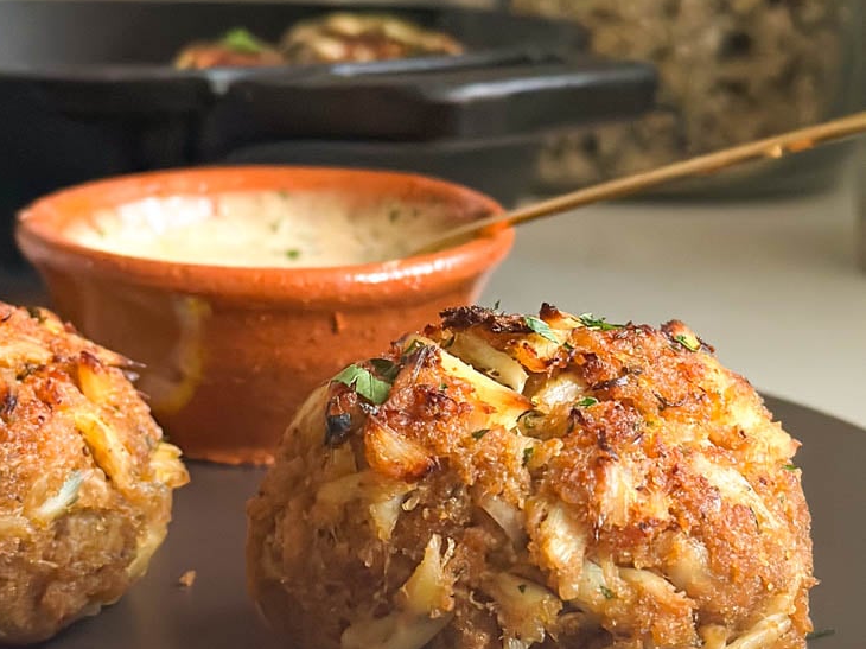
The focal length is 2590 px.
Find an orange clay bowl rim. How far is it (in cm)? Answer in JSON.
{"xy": [267, 278], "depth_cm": 43.5}
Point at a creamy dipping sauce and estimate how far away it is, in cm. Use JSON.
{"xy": [266, 230], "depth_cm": 48.4}
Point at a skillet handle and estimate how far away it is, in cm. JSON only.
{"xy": [445, 99], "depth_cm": 48.4}
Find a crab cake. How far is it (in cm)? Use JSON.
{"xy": [540, 526], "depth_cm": 33.7}
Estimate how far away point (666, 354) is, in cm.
36.2
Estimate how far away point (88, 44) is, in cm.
63.0
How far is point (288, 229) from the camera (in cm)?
48.5
